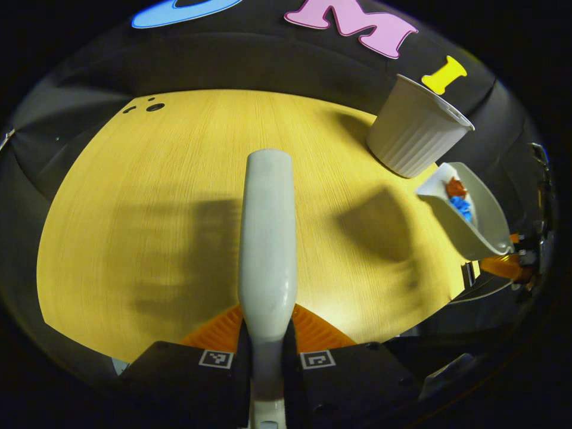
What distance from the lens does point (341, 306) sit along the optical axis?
0.22 m

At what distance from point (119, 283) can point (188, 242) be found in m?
0.12

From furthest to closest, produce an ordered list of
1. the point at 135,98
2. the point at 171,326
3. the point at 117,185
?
the point at 135,98 > the point at 117,185 > the point at 171,326

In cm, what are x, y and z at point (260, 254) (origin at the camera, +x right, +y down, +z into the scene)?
(-1.4, 2.6, 10.6)

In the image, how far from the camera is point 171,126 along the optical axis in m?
0.32

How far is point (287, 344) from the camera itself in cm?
8.4

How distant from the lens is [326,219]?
0.28 meters

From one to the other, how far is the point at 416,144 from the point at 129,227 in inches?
21.03

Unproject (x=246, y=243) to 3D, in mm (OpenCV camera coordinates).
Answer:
(-23, 20, 111)

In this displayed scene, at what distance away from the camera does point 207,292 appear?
0.19m

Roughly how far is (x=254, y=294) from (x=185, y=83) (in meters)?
0.65

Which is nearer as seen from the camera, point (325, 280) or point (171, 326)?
point (171, 326)

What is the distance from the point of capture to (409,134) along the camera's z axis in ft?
0.98

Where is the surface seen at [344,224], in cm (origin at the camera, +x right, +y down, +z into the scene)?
(9.1, 1.8, 28.6)

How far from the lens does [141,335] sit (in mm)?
132

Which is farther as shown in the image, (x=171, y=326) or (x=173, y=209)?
(x=173, y=209)

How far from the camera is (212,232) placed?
0.23 meters

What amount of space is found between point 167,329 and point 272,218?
0.649 ft

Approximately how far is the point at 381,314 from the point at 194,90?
2.565 feet

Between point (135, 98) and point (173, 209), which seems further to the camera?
point (135, 98)

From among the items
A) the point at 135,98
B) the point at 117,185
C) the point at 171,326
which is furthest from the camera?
the point at 135,98

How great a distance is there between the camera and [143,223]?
20.8cm

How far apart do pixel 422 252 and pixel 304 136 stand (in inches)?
14.40
